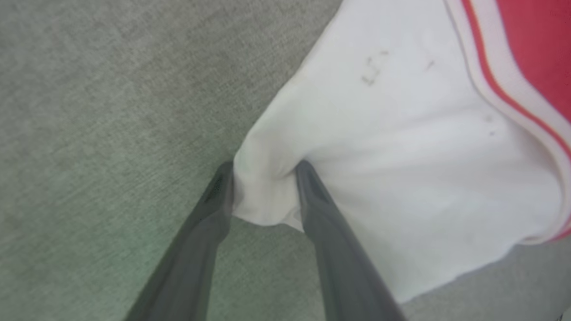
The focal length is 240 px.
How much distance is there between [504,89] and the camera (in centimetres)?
10.4

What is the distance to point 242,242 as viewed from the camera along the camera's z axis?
0.315 ft

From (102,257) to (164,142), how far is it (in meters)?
0.051

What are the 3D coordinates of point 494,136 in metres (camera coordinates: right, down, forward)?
(0.096, -0.011, 0.109)

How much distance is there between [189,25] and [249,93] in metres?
0.031

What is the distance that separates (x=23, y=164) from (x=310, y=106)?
10.7 cm

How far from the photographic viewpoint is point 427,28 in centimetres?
9.5

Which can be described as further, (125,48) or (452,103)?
(452,103)

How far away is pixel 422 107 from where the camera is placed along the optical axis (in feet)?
0.332

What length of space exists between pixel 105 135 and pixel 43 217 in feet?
0.131

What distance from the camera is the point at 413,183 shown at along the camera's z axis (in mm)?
108

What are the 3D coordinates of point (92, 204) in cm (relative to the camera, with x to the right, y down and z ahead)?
(-7.1, 1.6, 8.4)

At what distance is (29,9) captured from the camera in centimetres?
7.0

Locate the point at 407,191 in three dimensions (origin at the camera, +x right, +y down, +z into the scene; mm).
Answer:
(55, 14, 109)

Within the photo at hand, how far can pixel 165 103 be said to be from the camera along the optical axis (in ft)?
0.267

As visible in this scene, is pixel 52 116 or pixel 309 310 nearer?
pixel 52 116

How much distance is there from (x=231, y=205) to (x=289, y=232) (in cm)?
2.8

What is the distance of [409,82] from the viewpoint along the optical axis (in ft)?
0.323

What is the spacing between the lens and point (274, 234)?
98 millimetres
